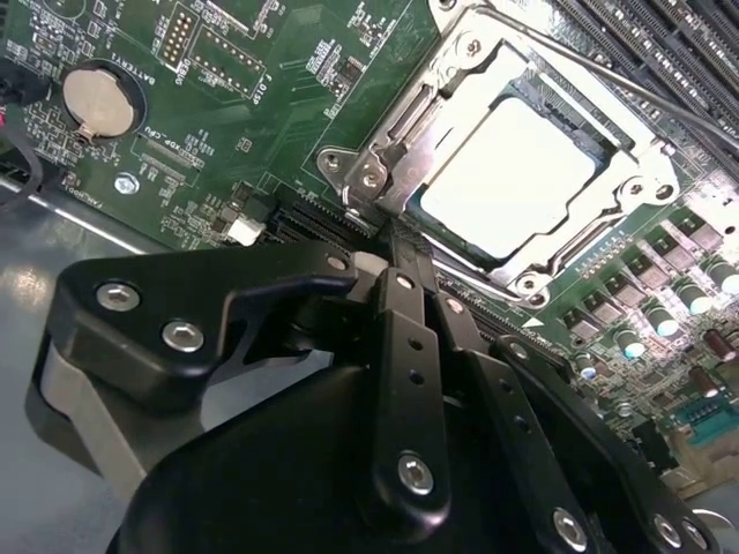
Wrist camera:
Given 10 in, is the motherboard socket @ (381, 161) nearer the camera than that?
A) Yes
B) No
=> A
The surface at (295, 225) closer than the surface at (719, 316)?
A) No
B) Yes
=> B
The surface at (591, 443) is how far from the camera?
A) 1.9 in
B) 3.8 in
C) 7.6 in
=> B
Verify: the surface at (610, 317) has smaller depth from the camera than the surface at (428, 313).
A) No
B) Yes
=> A
The surface at (124, 316): more than 4 in from the lens or not?
A) Yes
B) No
=> B
Determine the distance from the surface at (591, 443) to the motherboard socket @ (381, 161).
A) 3.7 in
B) 6.5 in
=> A
